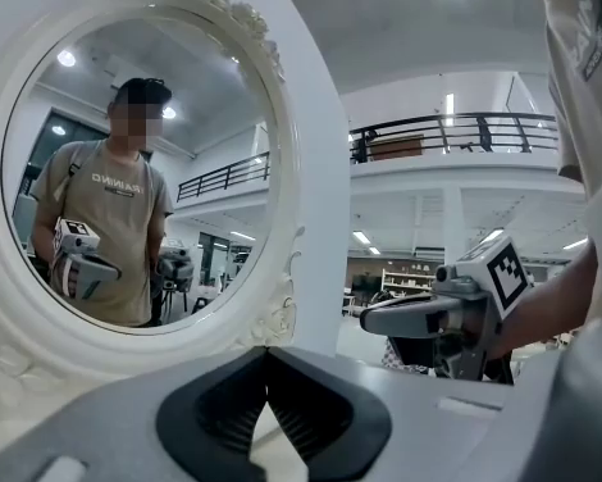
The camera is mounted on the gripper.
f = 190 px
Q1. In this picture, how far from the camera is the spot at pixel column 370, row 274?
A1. 614.8 cm.

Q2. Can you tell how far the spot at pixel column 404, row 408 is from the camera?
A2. 4.2 cm.

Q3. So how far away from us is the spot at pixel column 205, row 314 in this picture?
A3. 26.7 cm.

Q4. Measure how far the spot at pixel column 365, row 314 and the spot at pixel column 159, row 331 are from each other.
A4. 26.0 cm.

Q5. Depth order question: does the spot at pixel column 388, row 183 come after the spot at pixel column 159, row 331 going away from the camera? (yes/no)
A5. Yes.

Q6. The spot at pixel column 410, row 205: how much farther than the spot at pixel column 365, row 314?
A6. 332.9 cm.

